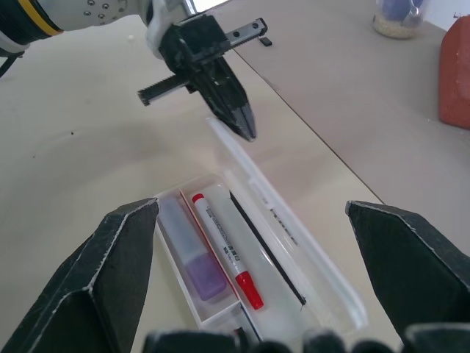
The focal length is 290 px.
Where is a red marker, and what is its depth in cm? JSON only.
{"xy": [213, 224], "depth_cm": 28.9}
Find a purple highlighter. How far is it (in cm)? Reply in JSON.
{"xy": [204, 272], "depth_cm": 25.4}
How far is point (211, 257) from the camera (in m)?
0.268
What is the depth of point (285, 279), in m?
0.260
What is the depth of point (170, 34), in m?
0.235
